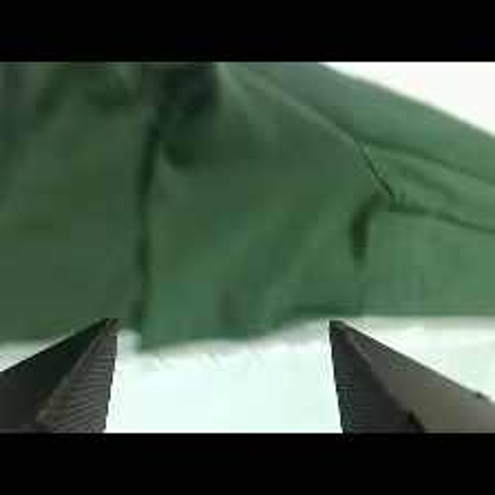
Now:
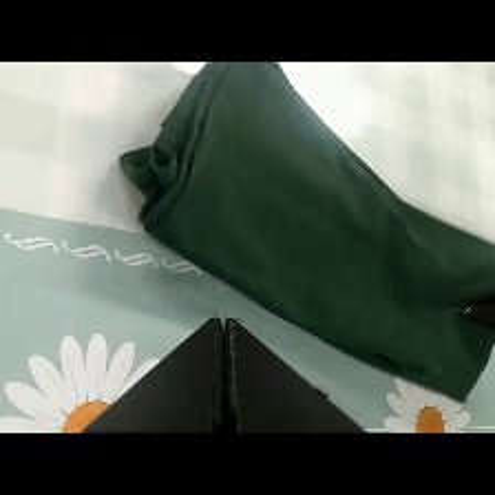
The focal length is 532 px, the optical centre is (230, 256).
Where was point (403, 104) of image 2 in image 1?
out of view
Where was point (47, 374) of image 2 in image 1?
out of view
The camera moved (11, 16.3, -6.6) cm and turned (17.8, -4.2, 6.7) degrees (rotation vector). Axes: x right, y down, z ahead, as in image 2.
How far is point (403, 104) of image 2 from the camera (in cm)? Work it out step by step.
In image 1: out of view, so can't triangulate
Depth by eye ≈ 55.3 cm
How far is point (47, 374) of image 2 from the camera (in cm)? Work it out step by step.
In image 1: out of view, so can't triangulate
Depth by eye ≈ 31.7 cm
